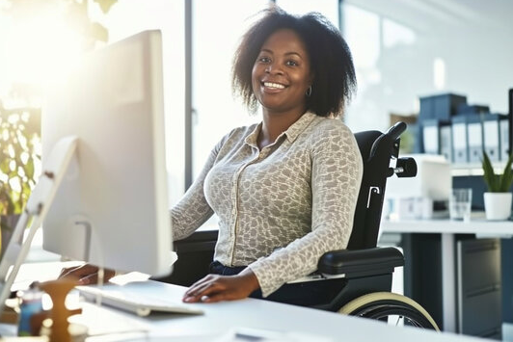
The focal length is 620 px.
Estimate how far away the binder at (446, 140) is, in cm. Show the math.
Edge pixels: (446, 122), (447, 159)
Real span ≈ 22.4 cm
Apparent span = √((447 - 446)² + (159 - 122)²) = 37 px
Distance = focal length × real span / apparent span = 620 × 22.4 / 37 = 375.4 cm
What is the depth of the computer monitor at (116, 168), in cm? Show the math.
Edge pixels: (139, 32), (155, 276)
Real span ≈ 37.9 cm
Apparent span = √((155 - 139)² + (276 - 32)²) = 245 px
Distance = focal length × real span / apparent span = 620 × 37.9 / 245 = 95.9 cm
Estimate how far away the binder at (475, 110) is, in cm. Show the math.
Edge pixels: (457, 109), (489, 109)
Real span ≈ 19.9 cm
Apparent span = 489 - 457 = 32 px
Distance = focal length × real span / apparent span = 620 × 19.9 / 32 = 385.6 cm
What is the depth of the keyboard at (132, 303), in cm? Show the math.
Edge pixels: (77, 287), (201, 315)
Real span ≈ 22.6 cm
Apparent span = √((201 - 77)² + (315 - 287)²) = 127 px
Distance = focal length × real span / apparent span = 620 × 22.6 / 127 = 110.3 cm
